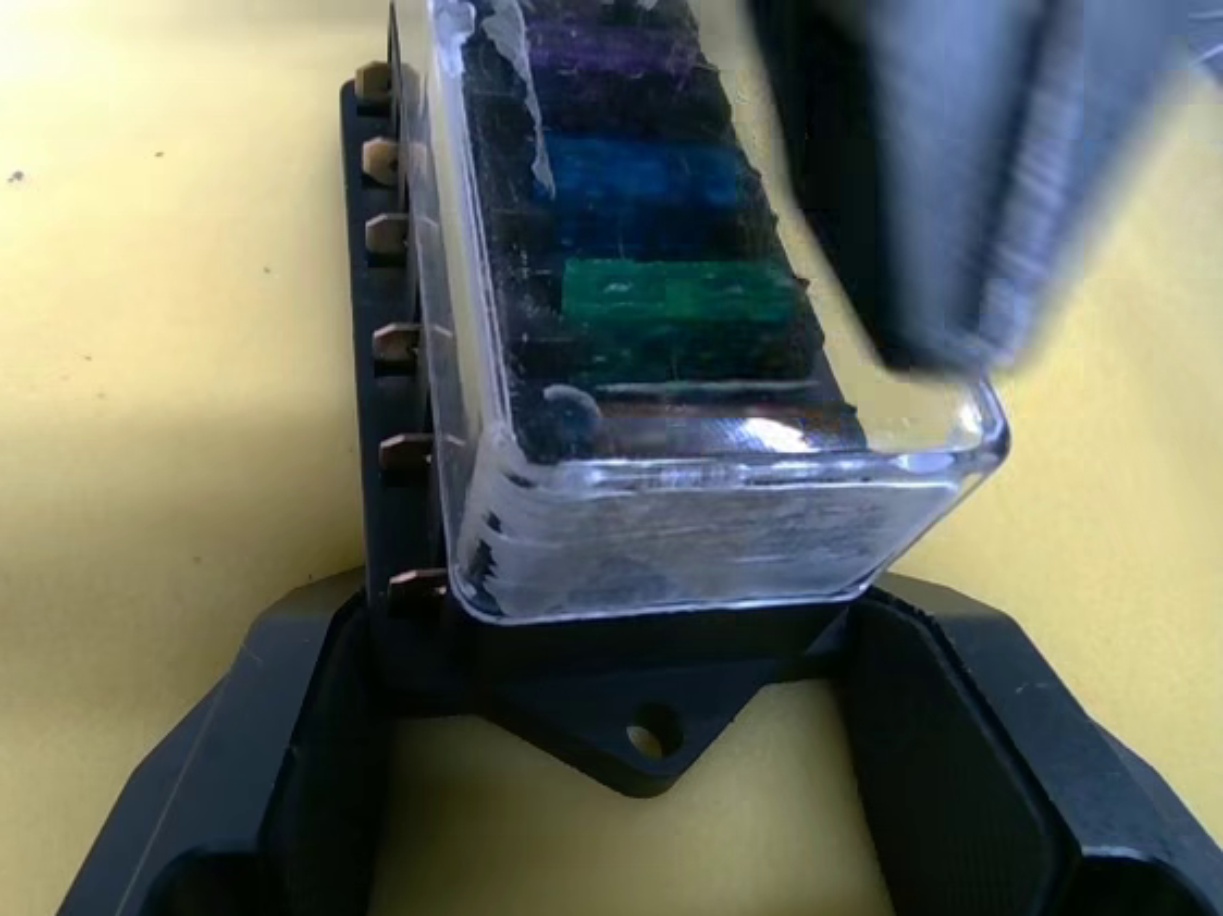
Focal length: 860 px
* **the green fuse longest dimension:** 1.9 centimeters.
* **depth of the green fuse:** 6.8 centimeters.
